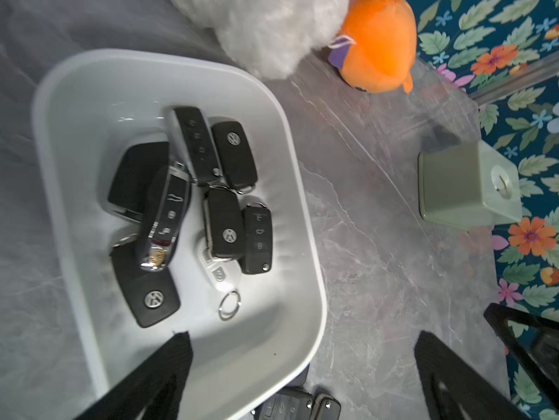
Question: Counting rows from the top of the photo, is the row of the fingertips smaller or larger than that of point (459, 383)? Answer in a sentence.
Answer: The row number is smaller for the fingertips.

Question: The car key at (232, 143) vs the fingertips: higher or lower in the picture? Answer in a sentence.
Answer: In the picture, the car key at (232, 143) appears higher than the fingertips.

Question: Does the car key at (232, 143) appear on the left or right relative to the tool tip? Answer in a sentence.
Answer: Horizontally, the car key at (232, 143) is offset from the gripper to the left.

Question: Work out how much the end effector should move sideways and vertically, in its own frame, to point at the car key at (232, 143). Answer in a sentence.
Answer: To line the gripper up with the car key at (232, 143) in its own frame, it should move 0.076 meters to the left and 0.038 meters up.

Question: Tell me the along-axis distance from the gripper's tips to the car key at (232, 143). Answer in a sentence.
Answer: The approach-axis offset between the TCP and the car key at (232, 143) is 0.176 meters.

